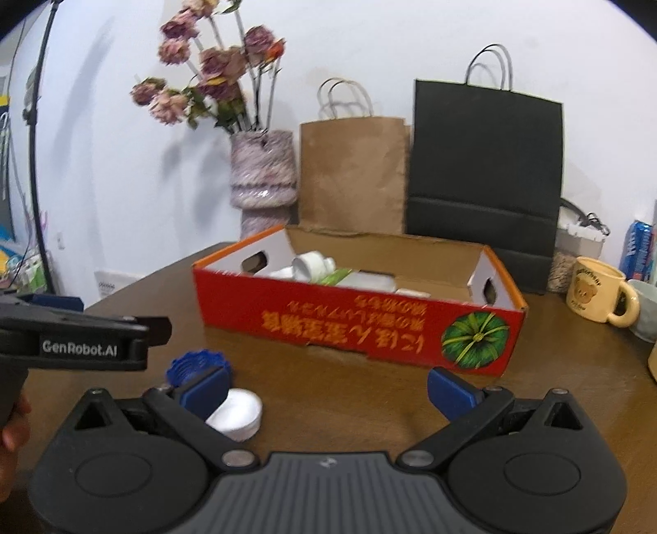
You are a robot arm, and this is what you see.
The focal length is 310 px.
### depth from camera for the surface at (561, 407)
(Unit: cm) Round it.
7 centimetres

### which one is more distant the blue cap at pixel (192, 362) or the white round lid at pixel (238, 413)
The blue cap

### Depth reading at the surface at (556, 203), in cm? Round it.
36 centimetres

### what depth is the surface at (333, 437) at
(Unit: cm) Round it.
20 centimetres

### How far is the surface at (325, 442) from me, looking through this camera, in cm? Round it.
19 centimetres

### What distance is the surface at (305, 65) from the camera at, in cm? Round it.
50 centimetres

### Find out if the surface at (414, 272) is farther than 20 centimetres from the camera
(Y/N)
Y

